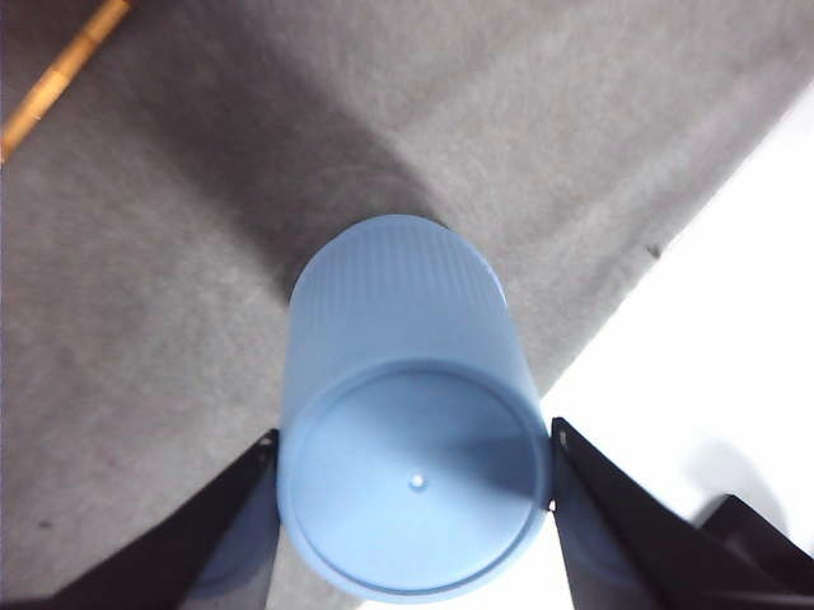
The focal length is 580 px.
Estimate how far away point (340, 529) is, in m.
0.120
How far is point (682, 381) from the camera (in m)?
0.310
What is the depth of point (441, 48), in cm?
25.4
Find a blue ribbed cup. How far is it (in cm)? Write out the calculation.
Position in the image: (413, 482)
Endpoints: (282, 409), (538, 409)
Span in pixels = 538 - 282 = 256 px
True span ~ 5.3 cm
Distance = focal length * true span / span in pixels = 580 * 5.3 / 256 = 12.0 cm
